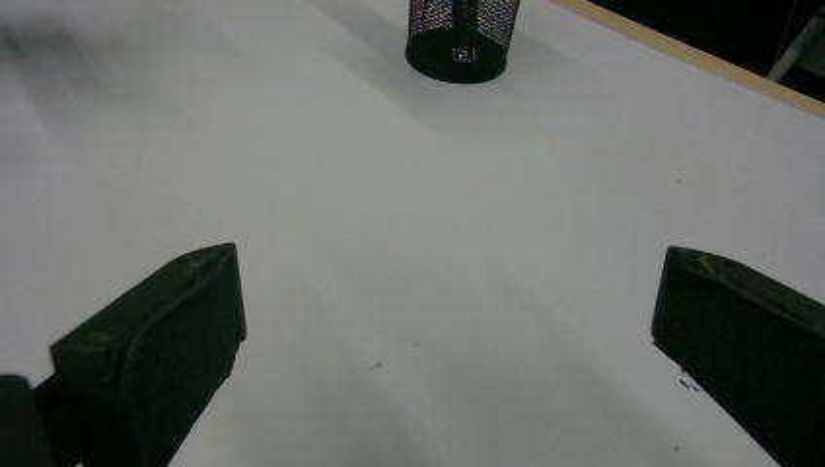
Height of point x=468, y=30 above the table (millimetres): 40
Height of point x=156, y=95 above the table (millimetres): 0
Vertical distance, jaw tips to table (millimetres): 78
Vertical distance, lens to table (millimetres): 166
